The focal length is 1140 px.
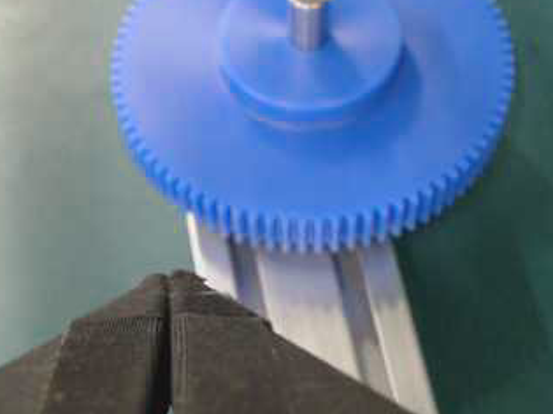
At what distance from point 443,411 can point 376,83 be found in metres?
0.099

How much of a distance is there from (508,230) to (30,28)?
0.618 ft

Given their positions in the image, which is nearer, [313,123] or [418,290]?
[313,123]

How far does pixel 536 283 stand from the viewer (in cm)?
36.1

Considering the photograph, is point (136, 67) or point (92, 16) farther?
point (92, 16)

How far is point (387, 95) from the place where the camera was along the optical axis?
327 millimetres

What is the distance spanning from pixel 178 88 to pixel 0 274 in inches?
3.56

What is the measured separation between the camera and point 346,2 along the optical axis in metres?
0.332

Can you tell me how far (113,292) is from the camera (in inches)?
14.31

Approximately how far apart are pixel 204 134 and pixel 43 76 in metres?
0.111

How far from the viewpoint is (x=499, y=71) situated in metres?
0.329

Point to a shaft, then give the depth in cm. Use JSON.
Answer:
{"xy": [306, 13], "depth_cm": 31.5}

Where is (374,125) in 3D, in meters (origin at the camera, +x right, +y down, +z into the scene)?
(0.027, -0.023, 0.323)

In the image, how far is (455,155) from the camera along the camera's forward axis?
1.037ft

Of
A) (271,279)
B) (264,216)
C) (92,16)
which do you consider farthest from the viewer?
(92,16)

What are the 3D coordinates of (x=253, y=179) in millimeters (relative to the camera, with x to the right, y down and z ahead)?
(-6, -7, 317)

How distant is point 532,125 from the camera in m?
0.393

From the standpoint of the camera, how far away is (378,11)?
33.0cm
